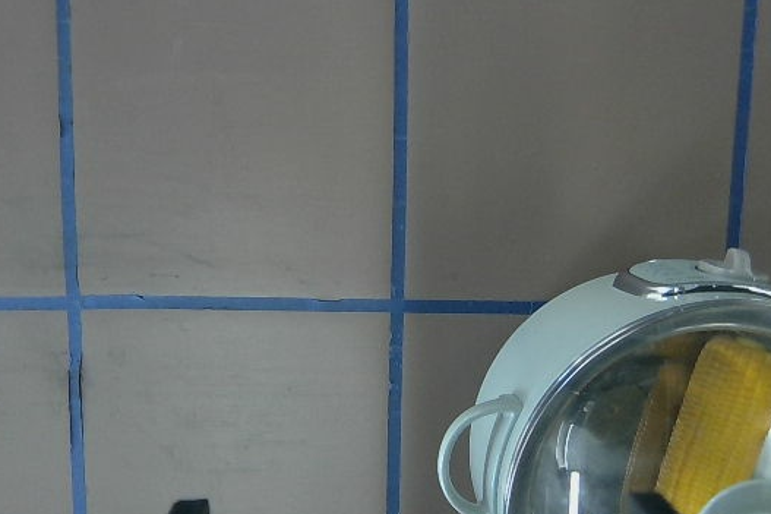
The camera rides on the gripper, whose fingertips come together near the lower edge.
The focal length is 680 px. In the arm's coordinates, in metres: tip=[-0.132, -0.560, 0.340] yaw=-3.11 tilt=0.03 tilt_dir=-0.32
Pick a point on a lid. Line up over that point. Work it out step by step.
Lid: at (698, 401)
Going straight down, the gripper lands at: (391, 304)
Error right in the picture ≈ 0.187 m
Error up in the picture ≈ -0.049 m
Picture right, in the arm's axes = (cos(yaw), sin(yaw)) = (cos(-3.11), sin(-3.11)) = (-1.000, -0.032)
Picture up, in the arm's axes = (-sin(yaw), cos(yaw)) = (0.032, -1.000)
Move = error right × picture right + error up × picture up = 0.187 × (-1.000, -0.032) + (-0.049) × (0.032, -1.000) = (-0.189, 0.043) m
Goal = tip + move = (-0.132, -0.560) + (-0.189, 0.043) = (-0.321, -0.517) m
Distance to move = √((-0.189)² + 0.043²) = 0.194 m
Already lined up (within 0.02 m)? 0.194 ≥ 0.02, so no
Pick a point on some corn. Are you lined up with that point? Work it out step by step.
Corn: at (733, 394)
Going straight down, the gripper lands at: (391, 304)
Error right in the picture ≈ 0.202 m
Error up in the picture ≈ -0.041 m
Picture right, in the arm's axes = (cos(yaw), sin(yaw)) = (cos(-3.11), sin(-3.11)) = (-1.000, -0.032)
Picture up, in the arm's axes = (-sin(yaw), cos(yaw)) = (0.032, -1.000)
Move = error right × picture right + error up × picture up = 0.202 × (-1.000, -0.032) + (-0.041) × (0.032, -1.000) = (-0.203, 0.035) m
Goal = tip + move = (-0.132, -0.560) + (-0.203, 0.035) = (-0.335, -0.525) m
Distance to move = √((-0.203)² + 0.035²) = 0.206 m
Lined up (within 0.02 m)? 0.206 ≥ 0.02, so no
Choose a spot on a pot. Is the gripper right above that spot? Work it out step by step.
Pot: at (539, 428)
Going straight down, the gripper lands at: (391, 304)
Error right in the picture ≈ 0.078 m
Error up in the picture ≈ -0.048 m
Picture right, in the arm's axes = (cos(yaw), sin(yaw)) = (cos(-3.11), sin(-3.11)) = (-1.000, -0.032)
Picture up, in the arm's axes = (-sin(yaw), cos(yaw)) = (0.032, -1.000)
Move = error right × picture right + error up × picture up = 0.078 × (-1.000, -0.032) + (-0.048) × (0.032, -1.000) = (-0.080, 0.046) m
Goal = tip + move = (-0.132, -0.560) + (-0.080, 0.046) = (-0.212, -0.514) m
Distance to move = √((-0.080)² + 0.046²) = 0.092 m
Lined up (within 0.02 m)? 0.092 ≥ 0.02, so no
